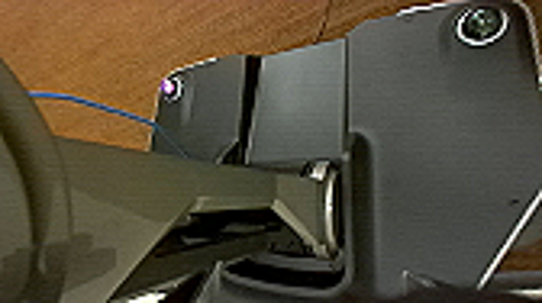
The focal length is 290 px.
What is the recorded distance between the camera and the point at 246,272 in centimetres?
43.4

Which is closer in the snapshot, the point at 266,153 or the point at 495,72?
the point at 495,72

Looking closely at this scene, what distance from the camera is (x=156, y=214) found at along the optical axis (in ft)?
0.488

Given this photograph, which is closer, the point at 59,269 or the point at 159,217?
the point at 59,269

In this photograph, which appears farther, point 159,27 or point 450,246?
point 159,27

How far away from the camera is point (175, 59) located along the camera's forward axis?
1.012m

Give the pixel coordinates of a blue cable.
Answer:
(88, 104)

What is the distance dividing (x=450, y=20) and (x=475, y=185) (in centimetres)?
23.0

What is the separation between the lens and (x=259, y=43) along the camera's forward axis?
2.856ft

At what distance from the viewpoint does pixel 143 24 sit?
1089 millimetres

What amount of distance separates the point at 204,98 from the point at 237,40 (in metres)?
0.404

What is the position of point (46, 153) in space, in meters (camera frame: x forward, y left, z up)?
(0.111, 0.085, -0.001)

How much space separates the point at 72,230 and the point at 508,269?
1.383 feet

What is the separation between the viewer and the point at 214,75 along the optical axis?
0.585 m

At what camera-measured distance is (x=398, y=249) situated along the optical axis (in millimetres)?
364

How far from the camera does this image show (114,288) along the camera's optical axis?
5.01 inches

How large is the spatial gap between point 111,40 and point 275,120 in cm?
98.1

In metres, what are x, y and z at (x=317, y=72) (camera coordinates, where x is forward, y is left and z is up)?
(0.527, -0.086, 0.143)
